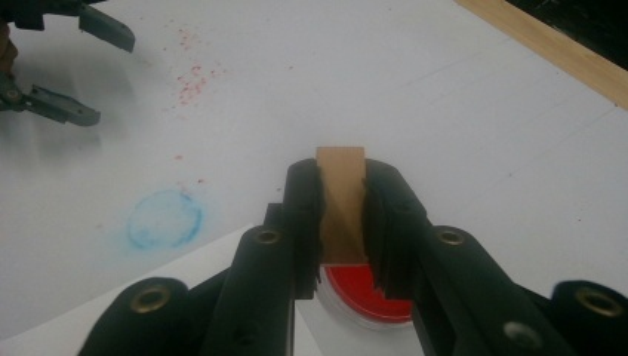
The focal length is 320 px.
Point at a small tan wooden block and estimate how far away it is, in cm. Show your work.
Location: (341, 162)
Edges: (341, 147), (342, 262)
Size in the image = sqrt((342 - 341)^2 + (262 - 147)^2) = 115 px
Real size: about 3.6 cm
Distance from the camera = focal length * real size / size in the image = 320 * 3.6 / 115 = 10.0 cm
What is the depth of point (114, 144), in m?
0.250
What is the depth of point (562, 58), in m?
0.359
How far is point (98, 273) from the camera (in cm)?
19.5
